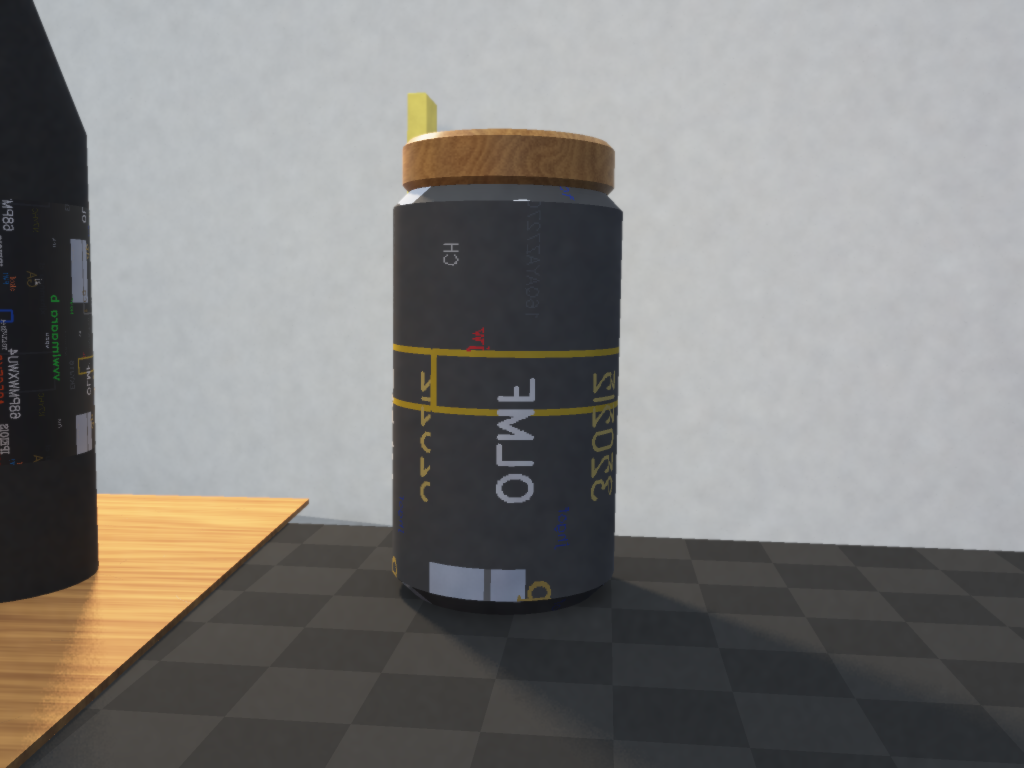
In this photo, of point (670,378) and the jar at (505,369), the more distant one is point (670,378).
With point (521,520) set to zero depth, point (627,411) sits at 316.3cm.
From the camera, point (118,267) is more distant than point (521,143) by 387.7cm.
Point (118,267) and point (594,418) are 425.8cm apart.
